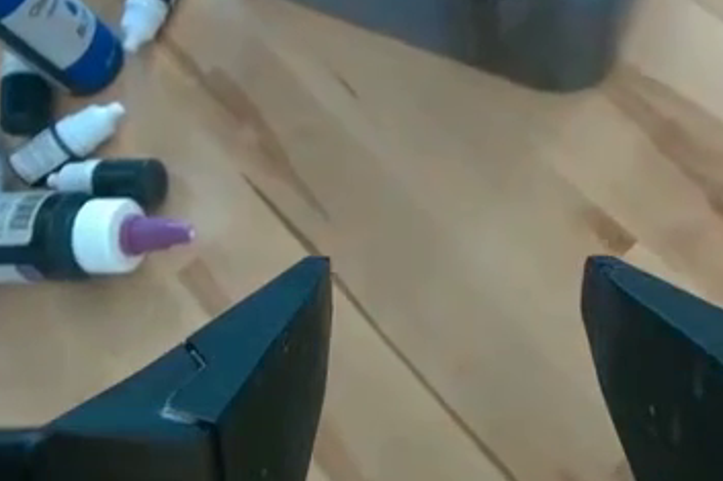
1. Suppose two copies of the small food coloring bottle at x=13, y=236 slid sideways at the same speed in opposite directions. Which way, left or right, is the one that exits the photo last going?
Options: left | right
right
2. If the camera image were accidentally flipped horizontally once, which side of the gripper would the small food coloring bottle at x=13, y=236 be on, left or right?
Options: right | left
right
